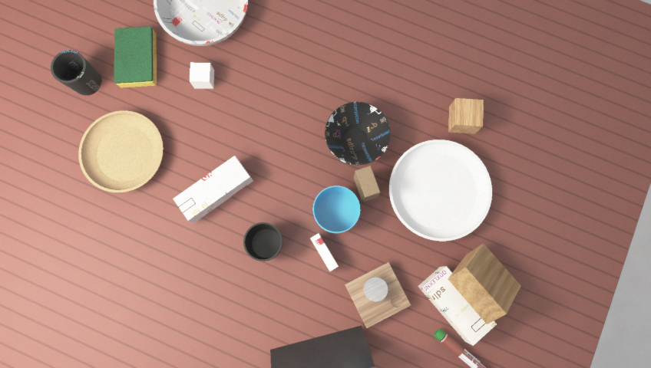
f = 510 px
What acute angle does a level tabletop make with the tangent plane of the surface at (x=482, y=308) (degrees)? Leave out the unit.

45

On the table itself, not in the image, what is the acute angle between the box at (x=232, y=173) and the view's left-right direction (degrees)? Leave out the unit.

36

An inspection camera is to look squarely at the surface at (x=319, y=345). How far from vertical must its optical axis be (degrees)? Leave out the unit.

60

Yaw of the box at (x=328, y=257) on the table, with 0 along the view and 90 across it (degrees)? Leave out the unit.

31

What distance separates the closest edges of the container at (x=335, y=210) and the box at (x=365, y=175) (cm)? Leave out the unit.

0.9

